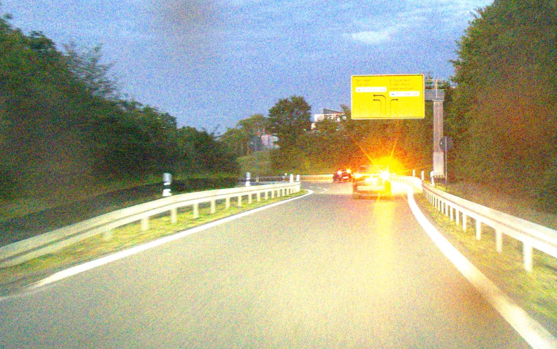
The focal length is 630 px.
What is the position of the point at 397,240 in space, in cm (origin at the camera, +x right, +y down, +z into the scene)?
(241, 127, 1258)

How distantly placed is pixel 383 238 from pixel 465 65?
26850mm

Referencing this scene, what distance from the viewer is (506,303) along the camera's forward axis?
681cm

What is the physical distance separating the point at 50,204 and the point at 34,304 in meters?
12.5

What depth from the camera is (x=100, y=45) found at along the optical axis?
3377 cm

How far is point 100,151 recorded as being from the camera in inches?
878

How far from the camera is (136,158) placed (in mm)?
24315

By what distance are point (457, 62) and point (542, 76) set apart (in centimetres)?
1356

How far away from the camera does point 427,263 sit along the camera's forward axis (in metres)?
9.45

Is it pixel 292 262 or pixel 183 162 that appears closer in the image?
pixel 292 262

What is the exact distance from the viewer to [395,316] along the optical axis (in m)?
6.26

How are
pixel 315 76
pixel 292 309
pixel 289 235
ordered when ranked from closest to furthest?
pixel 292 309 < pixel 289 235 < pixel 315 76

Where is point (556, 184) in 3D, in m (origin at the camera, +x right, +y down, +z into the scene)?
(10.16, 0.35, 22.32)

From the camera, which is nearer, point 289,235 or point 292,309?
point 292,309

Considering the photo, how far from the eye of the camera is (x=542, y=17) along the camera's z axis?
899 inches

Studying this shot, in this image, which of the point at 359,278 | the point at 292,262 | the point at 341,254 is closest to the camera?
the point at 359,278

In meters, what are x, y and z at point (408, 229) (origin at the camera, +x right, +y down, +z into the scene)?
(3.07, 1.25, 14.73)

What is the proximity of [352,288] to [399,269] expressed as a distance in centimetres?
163

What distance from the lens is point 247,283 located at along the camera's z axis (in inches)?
319

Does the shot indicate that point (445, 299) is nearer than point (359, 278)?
Yes

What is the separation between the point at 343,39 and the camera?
51.9 meters

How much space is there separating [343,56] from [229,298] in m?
46.6

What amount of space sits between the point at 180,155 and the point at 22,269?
23.6 metres
